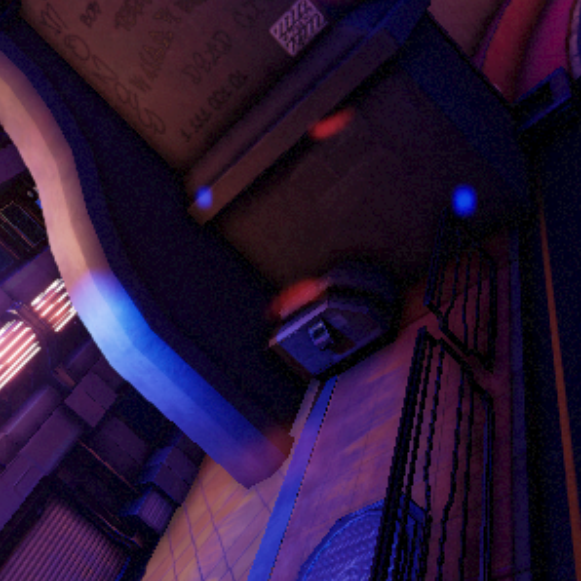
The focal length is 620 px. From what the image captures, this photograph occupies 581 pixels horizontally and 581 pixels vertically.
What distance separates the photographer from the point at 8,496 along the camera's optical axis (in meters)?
10.9

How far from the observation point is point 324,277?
11059mm

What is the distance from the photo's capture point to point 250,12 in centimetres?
1028

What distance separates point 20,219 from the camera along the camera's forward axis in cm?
1425

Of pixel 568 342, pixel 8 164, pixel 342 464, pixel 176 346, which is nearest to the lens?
pixel 568 342

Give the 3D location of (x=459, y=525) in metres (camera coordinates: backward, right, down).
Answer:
(-6.51, 1.68, 2.26)

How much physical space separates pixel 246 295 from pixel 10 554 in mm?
5647

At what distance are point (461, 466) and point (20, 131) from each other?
8931 millimetres

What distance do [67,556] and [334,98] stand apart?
29.7 feet

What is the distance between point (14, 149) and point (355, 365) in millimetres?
9159

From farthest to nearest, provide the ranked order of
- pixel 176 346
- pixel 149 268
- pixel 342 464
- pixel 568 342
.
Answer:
1. pixel 149 268
2. pixel 176 346
3. pixel 342 464
4. pixel 568 342

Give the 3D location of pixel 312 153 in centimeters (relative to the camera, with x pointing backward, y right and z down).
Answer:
(-1098, 42, -252)

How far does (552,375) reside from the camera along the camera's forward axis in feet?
23.8

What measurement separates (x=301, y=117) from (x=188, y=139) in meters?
2.80

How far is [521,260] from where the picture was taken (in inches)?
371

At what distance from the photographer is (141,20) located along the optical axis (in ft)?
36.0

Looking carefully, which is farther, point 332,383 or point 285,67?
point 332,383

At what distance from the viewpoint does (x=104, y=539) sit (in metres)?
12.2

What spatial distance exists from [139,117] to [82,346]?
4872 millimetres

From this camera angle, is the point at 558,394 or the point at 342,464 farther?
the point at 342,464

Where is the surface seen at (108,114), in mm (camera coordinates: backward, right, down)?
(-12001, -3556, -3516)

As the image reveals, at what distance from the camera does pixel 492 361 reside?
7.96m

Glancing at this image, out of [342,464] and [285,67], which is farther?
[285,67]
